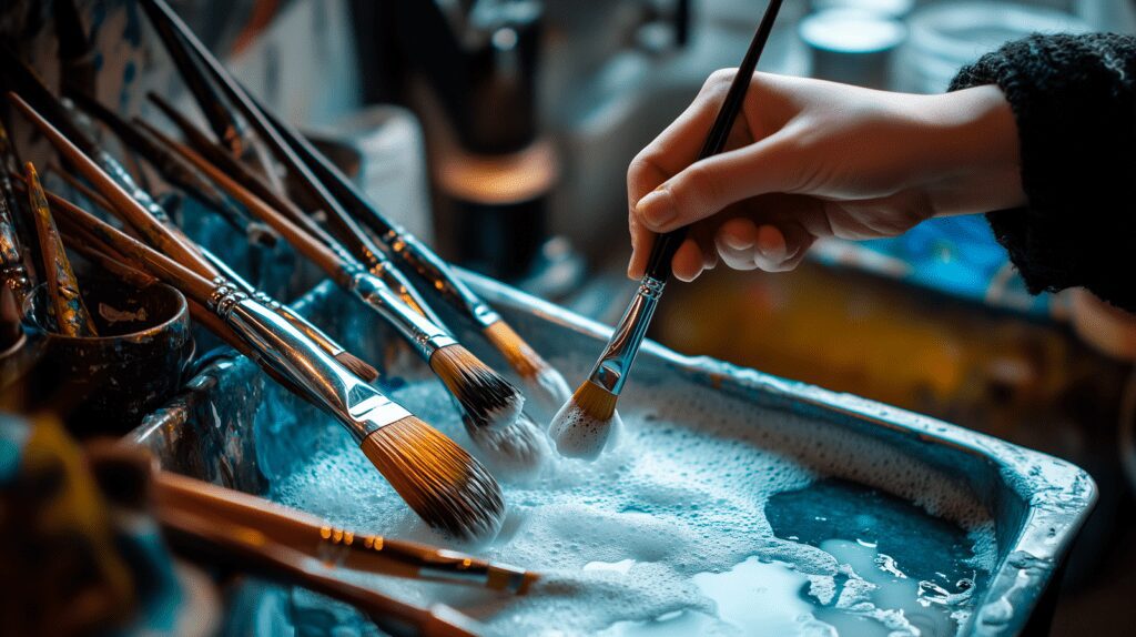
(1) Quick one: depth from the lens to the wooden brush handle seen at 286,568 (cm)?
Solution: 45.7 centimeters
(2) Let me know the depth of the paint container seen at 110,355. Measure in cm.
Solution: 55.5 centimeters
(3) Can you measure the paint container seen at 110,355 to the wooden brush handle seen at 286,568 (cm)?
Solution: 14.0 centimeters
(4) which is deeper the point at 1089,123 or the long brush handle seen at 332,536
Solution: The point at 1089,123
